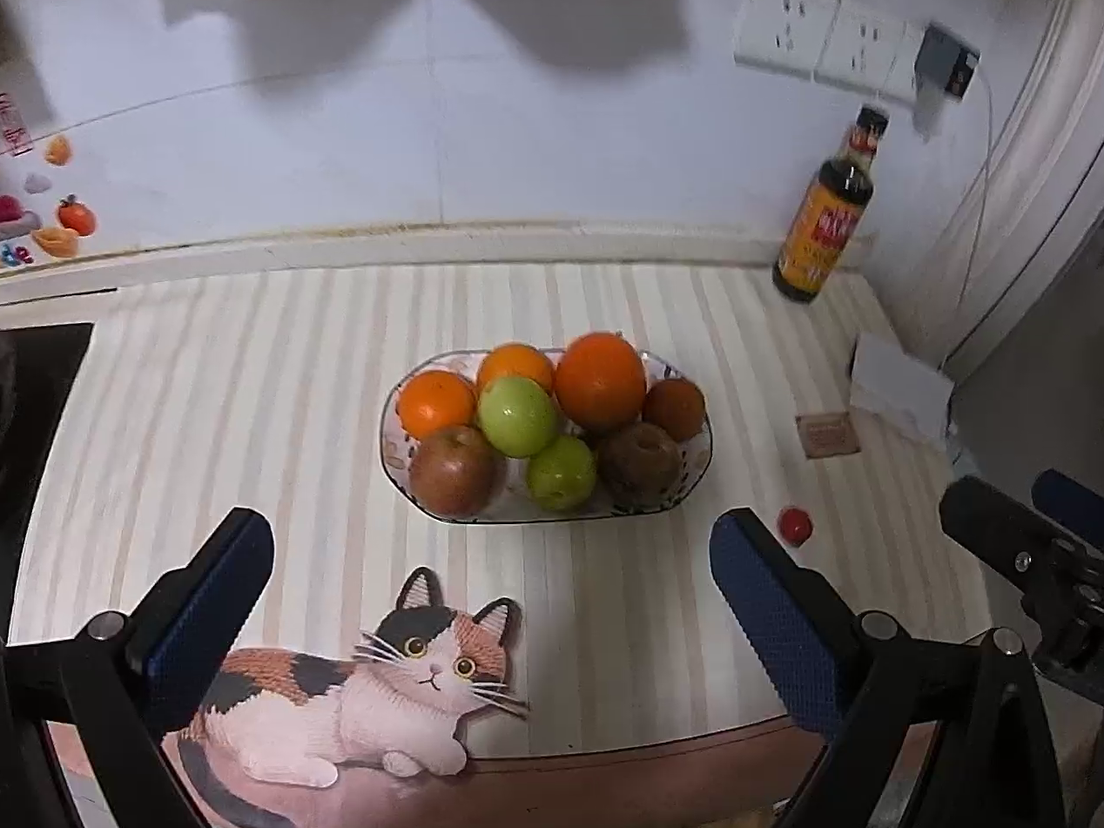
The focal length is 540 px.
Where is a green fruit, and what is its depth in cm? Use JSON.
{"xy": [516, 414], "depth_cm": 37.6}
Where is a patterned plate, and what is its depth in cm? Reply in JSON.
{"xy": [511, 504], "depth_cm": 40.9}
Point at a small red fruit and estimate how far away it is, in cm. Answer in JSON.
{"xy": [797, 524], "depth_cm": 38.3}
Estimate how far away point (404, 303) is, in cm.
54.5
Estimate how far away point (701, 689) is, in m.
0.33
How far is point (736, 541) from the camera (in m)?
0.09
